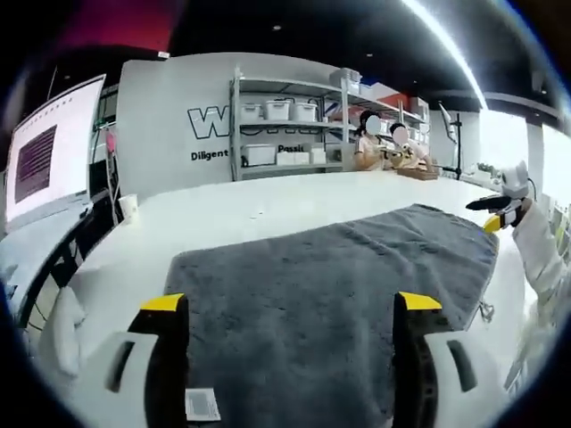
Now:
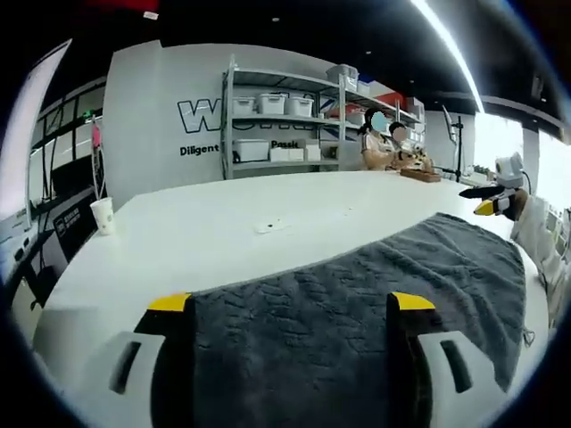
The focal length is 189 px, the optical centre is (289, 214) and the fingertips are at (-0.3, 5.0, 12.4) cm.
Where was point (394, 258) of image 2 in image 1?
[349, 233]
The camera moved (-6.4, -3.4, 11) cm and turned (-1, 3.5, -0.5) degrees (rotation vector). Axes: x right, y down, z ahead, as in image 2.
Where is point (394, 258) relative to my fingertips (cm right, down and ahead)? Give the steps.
Same point in image 1: (349, 233)
Lens distortion: too large to triangulate
Depth by eye ≈ 24.8 cm
Right of the camera ≈ 16.0 cm
Down from the camera ≈ 6.7 cm
From the fingertips = (right, down, depth) − fingertips = (16.0, 6.7, 24.8) − (-0.3, 5.0, 12.4) = (16.3, 1.7, 12.4) cm
Between the fingers? no
